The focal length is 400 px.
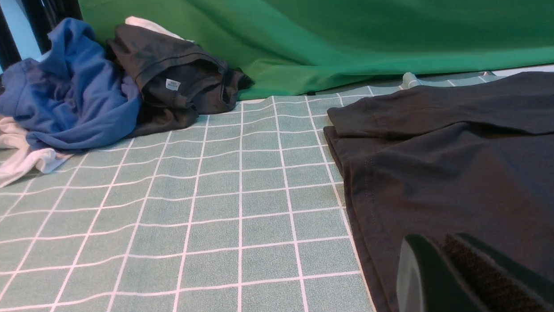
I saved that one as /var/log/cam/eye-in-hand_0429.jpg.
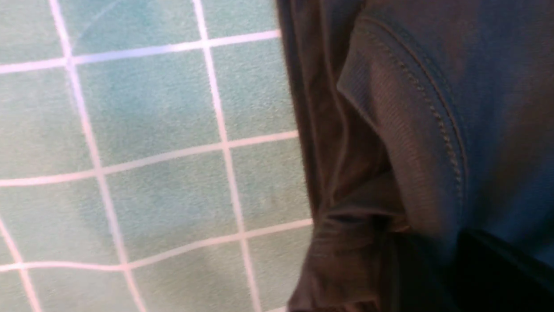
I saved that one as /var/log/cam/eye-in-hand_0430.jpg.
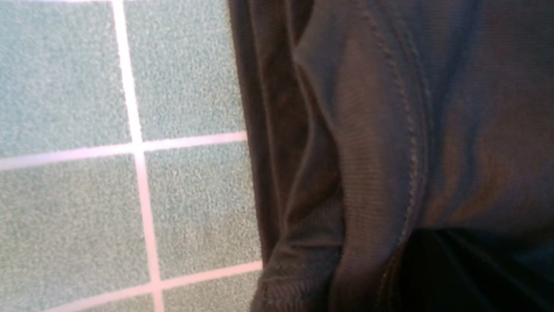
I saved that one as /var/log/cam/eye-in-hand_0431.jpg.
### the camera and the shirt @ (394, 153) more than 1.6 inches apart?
Yes

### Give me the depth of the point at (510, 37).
4.3 inches

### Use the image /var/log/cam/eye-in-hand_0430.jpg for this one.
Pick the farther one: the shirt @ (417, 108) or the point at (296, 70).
The point at (296, 70)

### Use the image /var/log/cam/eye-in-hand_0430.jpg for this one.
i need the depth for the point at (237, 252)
6.6 inches

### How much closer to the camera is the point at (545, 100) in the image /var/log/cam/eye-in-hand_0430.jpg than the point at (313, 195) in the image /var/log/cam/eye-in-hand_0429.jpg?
10.0 inches

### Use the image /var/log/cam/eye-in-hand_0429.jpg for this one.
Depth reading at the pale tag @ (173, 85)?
21.9 inches

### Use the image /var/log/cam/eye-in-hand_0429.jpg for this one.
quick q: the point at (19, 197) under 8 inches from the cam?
No

